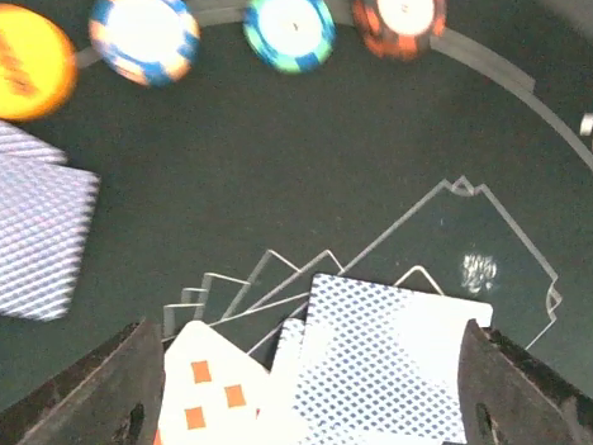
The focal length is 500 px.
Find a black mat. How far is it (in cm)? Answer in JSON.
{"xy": [283, 164], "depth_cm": 22.8}
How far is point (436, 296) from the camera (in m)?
0.23
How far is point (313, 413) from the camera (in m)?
0.21
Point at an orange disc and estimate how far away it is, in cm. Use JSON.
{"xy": [4, 60], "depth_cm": 21.0}
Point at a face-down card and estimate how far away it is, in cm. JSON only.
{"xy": [389, 360], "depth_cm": 22.3}
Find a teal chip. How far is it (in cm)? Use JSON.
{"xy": [289, 24], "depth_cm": 22.9}
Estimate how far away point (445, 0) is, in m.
0.25
